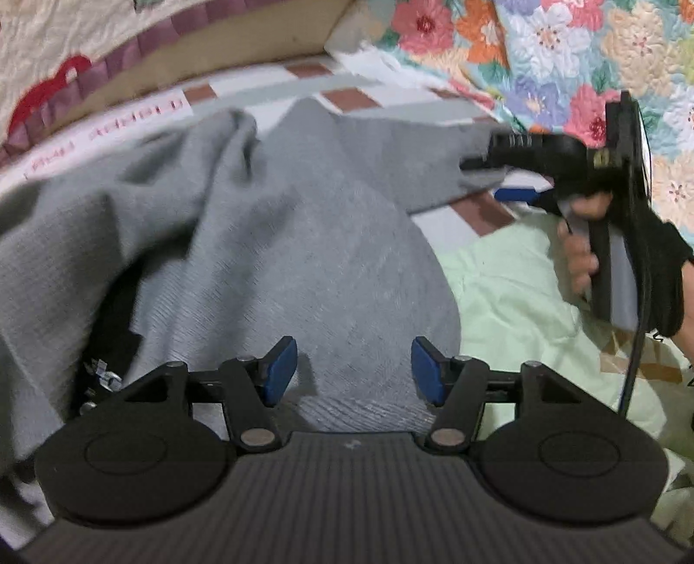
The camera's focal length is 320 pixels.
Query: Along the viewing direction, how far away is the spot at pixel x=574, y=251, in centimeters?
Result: 24.2 cm
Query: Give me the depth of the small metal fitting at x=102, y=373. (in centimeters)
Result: 16.1 cm
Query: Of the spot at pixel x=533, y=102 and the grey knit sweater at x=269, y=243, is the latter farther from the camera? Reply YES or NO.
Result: NO
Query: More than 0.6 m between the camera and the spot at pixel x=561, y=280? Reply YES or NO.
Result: NO
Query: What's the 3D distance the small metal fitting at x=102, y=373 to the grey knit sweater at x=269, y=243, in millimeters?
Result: 156 mm
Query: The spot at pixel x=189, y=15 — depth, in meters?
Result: 0.360 m
